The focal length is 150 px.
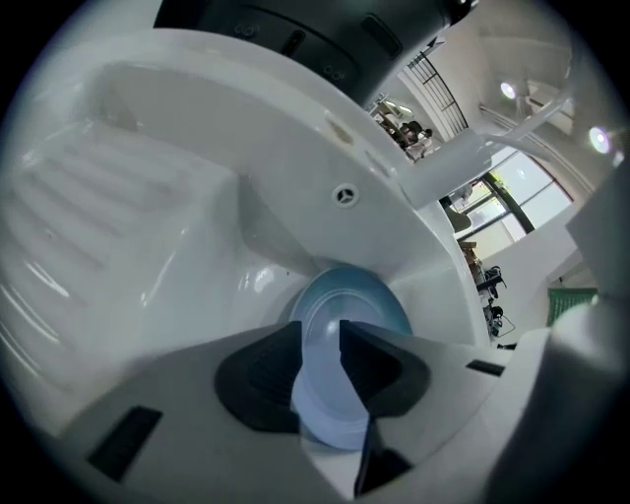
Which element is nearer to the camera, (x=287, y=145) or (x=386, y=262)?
(x=287, y=145)

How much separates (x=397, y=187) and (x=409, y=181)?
0.083ft

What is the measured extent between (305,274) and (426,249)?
0.662 feet

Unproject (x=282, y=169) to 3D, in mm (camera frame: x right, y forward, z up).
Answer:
(-31, 115, 68)

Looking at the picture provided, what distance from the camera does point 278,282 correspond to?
182 millimetres

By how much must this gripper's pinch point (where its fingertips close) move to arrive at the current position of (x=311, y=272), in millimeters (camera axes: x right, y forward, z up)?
(-18, 102, 21)

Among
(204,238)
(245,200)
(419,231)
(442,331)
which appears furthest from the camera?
(442,331)

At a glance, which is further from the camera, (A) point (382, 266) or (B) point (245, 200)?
(A) point (382, 266)

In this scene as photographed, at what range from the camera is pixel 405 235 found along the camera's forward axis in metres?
0.187

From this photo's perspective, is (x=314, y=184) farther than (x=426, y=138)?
No

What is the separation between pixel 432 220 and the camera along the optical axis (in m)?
0.218

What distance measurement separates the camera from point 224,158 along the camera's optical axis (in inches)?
3.85

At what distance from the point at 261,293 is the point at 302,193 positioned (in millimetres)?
121

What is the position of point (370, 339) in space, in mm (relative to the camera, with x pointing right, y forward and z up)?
(27, 68, -47)

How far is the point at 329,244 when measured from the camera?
18.5 centimetres

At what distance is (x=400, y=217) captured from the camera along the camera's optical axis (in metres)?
0.165

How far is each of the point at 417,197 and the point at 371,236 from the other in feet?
0.253

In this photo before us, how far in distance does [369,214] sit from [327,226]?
0.050m

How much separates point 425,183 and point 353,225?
104mm

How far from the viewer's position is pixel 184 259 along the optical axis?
6.1 centimetres

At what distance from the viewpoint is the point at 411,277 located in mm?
274

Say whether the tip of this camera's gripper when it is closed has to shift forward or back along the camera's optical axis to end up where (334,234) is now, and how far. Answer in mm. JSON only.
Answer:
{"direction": "forward", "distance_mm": 65}

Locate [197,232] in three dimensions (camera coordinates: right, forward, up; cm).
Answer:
(-6.8, 7.0, 1.0)

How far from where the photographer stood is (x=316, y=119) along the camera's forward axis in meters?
0.104

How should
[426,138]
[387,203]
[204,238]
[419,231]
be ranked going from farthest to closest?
1. [426,138]
2. [419,231]
3. [387,203]
4. [204,238]

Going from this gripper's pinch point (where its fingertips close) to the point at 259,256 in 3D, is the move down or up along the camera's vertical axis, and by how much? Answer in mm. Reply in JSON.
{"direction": "up", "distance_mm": 45}

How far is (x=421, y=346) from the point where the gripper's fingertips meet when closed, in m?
0.070
